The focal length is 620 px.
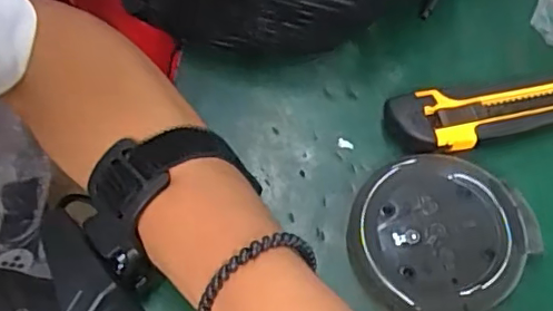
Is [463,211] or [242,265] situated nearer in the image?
[242,265]

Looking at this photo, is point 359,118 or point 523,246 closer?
point 523,246

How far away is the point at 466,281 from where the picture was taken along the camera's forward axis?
12.38 inches

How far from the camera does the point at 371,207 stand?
338 millimetres

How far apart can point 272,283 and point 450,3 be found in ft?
0.88

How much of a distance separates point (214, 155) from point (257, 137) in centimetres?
8.3

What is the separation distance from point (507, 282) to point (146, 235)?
0.18m

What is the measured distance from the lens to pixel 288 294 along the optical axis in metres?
0.23

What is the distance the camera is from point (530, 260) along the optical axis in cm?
33.0

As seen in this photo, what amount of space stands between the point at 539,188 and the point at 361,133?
10.8 centimetres

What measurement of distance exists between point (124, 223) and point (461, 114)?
0.20 meters

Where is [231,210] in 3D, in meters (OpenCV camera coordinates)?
(-0.018, 0.022, 0.255)

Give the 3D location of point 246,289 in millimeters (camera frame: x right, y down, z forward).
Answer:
(-11, 50, 231)

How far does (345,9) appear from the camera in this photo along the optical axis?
1.159ft

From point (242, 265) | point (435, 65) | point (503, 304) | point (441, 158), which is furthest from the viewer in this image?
point (435, 65)

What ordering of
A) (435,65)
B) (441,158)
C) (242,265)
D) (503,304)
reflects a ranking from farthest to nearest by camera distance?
(435,65), (441,158), (503,304), (242,265)

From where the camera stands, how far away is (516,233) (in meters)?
0.33

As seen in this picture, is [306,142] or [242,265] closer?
[242,265]

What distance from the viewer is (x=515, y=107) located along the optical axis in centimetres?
37.2

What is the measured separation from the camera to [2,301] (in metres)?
0.43

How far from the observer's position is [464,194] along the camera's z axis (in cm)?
33.7

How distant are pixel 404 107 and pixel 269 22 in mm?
93

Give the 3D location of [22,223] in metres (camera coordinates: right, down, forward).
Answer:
(-0.390, 0.104, 0.953)
